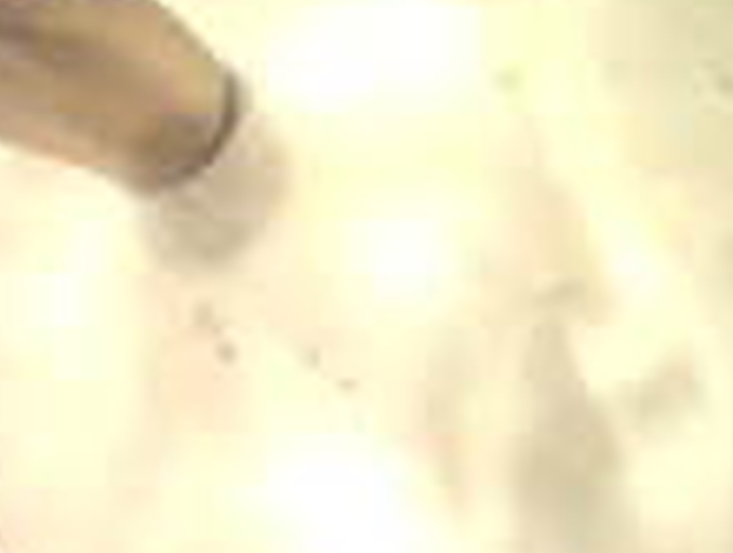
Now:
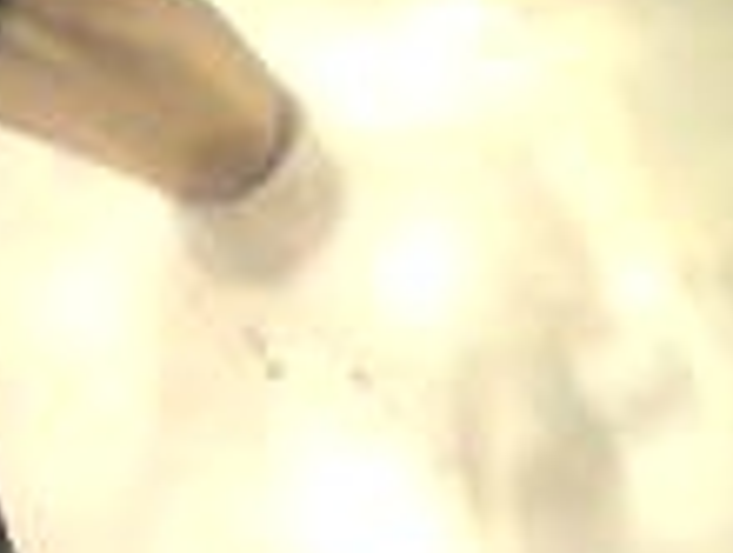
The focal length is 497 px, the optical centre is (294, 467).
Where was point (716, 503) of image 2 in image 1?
[693, 474]
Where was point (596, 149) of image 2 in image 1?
[554, 116]
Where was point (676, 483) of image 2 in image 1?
[650, 454]
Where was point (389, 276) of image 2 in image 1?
[347, 254]
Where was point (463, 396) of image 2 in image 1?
[425, 372]
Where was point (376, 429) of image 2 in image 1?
[339, 410]
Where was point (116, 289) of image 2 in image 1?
[79, 281]
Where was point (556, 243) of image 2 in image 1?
[515, 212]
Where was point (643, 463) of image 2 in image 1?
[614, 434]
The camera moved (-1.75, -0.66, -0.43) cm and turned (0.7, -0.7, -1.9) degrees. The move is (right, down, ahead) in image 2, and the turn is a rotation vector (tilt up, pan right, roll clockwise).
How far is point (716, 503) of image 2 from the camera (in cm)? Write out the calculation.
In image 1: (693, 474)
Lens distortion: too large to triangulate
Depth by eye ≈ 22.3 cm
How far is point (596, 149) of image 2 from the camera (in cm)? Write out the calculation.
In image 1: (554, 116)
Lens distortion: too large to triangulate
Depth by eye ≈ 21.3 cm
